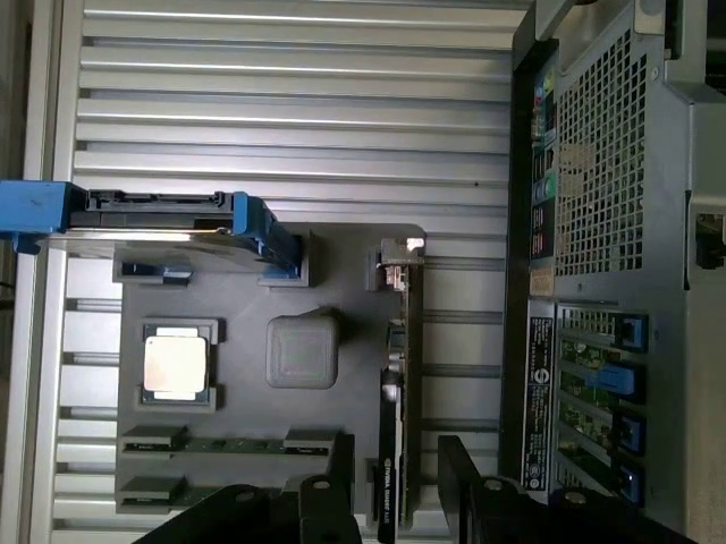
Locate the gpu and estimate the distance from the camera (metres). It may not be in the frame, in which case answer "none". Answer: (x=399, y=363), 0.248m
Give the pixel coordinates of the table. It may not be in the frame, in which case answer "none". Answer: (x=285, y=102)
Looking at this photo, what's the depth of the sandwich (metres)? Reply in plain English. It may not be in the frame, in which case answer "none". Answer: none
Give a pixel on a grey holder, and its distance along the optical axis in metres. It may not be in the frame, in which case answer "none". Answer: (x=244, y=421), 0.315m
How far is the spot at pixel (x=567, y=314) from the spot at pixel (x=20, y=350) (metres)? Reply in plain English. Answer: It's about 0.387m.
